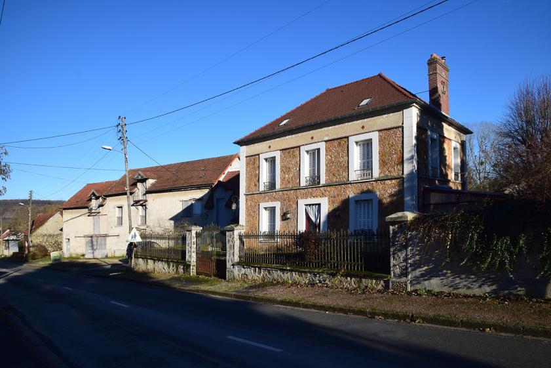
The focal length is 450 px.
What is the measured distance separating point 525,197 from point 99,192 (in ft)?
140

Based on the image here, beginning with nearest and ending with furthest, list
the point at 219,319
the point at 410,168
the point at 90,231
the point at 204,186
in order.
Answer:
1. the point at 219,319
2. the point at 410,168
3. the point at 204,186
4. the point at 90,231

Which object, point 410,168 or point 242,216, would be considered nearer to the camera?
point 410,168

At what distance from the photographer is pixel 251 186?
24.8 m

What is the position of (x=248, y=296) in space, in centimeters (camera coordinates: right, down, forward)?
(-83, 349, 1387)

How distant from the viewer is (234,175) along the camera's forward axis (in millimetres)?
34156

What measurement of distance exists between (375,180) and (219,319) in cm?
1113

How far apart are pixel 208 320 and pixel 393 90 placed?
1435cm

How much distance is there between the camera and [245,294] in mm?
14258

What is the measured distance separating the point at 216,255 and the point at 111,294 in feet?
16.7

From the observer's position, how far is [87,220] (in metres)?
45.6

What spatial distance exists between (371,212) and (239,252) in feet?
19.8

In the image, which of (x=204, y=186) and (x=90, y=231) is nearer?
(x=204, y=186)

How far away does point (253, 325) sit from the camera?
9.41 m

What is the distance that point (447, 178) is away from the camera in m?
21.2

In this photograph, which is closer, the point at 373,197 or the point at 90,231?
the point at 373,197

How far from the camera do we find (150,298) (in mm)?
14406

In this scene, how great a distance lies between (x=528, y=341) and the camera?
7527 millimetres

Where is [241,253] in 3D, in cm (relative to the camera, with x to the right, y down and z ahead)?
(-135, 274, 1770)

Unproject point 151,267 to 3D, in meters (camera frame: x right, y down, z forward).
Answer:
(-6.57, 4.43, 23.66)

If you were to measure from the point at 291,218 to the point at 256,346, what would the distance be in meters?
15.1

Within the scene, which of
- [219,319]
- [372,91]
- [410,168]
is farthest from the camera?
[372,91]

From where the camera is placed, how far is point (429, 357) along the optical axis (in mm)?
6543
